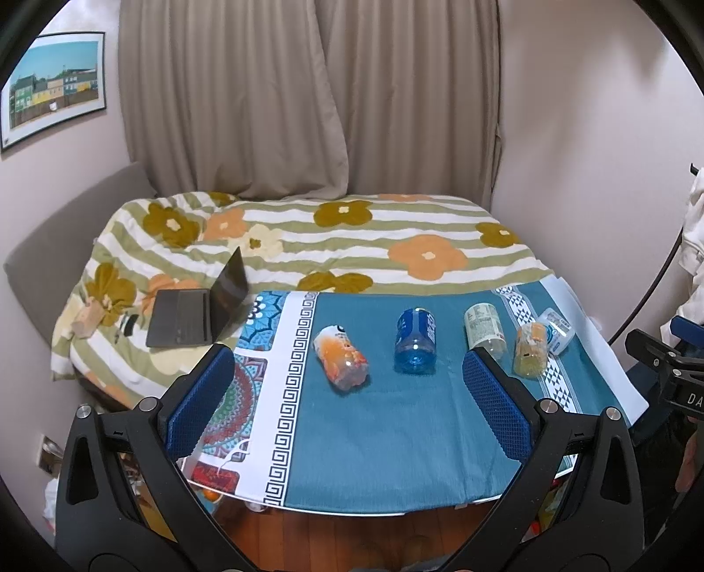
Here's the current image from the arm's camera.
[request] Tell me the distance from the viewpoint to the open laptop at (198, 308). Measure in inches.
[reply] 30.9 in.
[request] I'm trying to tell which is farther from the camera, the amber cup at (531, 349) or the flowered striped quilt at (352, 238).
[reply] The flowered striped quilt.
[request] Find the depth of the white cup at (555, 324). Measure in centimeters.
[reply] 37.3 cm.
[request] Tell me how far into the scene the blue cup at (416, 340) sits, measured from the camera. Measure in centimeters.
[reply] 37.0 cm.
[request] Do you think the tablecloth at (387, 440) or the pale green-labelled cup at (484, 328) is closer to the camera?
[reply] The tablecloth.
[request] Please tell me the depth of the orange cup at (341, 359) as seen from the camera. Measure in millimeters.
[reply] 355 mm.
